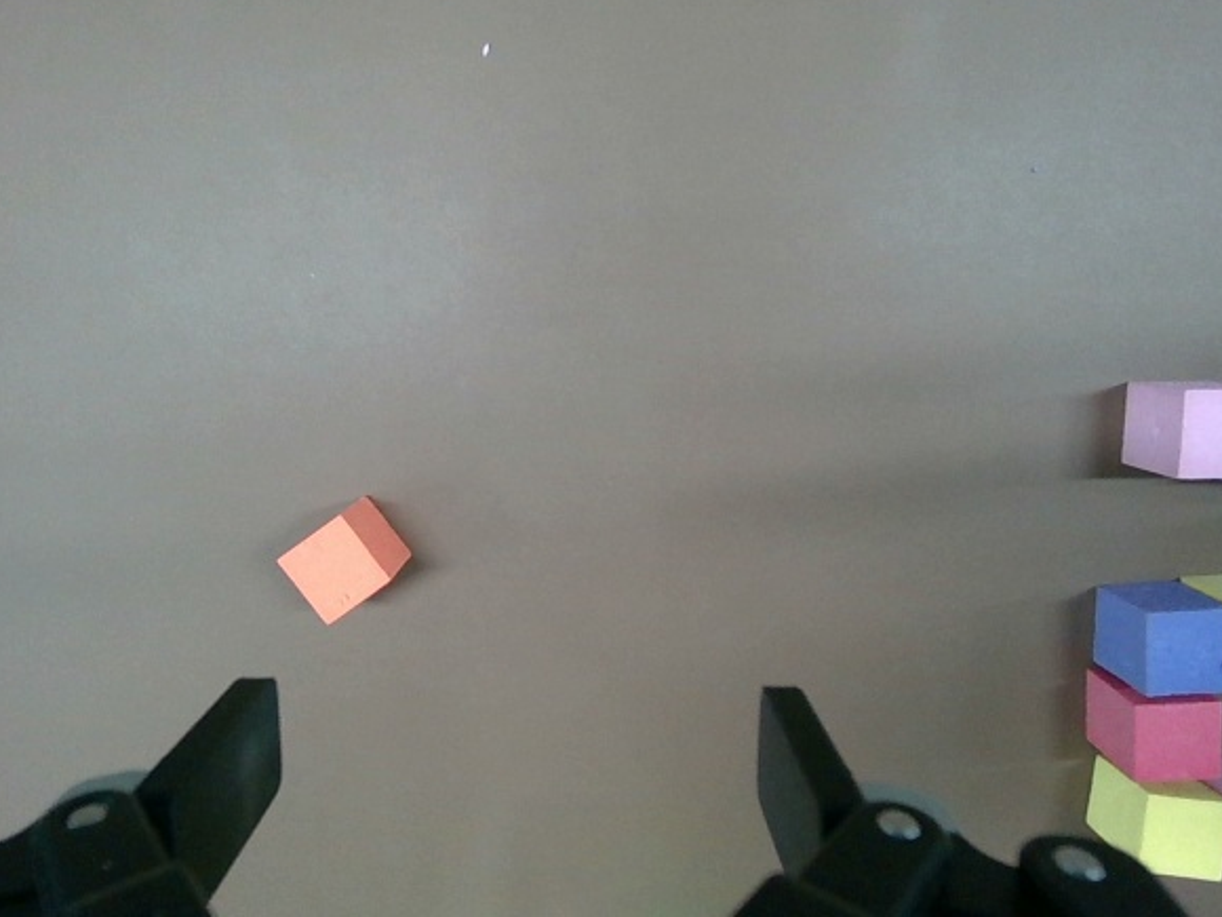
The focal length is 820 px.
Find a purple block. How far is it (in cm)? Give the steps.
Pixel: (1180, 433)
Opposite edges: (1179, 382), (1179, 477)
Apparent size = 477 - 382 = 95 px
True size: about 6.3 cm
Distance = focal length * true size / apparent size = 820 * 6.3 / 95 = 54.4 cm
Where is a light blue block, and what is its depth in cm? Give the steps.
Pixel: (1161, 633)
Opposite edges: (1164, 580), (1164, 694)
Apparent size = 694 - 580 = 114 px
True size: about 8.6 cm
Distance = focal length * true size / apparent size = 820 * 8.6 / 114 = 61.9 cm
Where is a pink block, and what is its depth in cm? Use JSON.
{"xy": [1166, 738], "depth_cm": 57.2}
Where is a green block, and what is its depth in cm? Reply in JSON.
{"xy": [1170, 827], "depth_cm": 58.1}
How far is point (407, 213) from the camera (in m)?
0.604
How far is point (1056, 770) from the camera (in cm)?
64.3
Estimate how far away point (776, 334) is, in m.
0.606
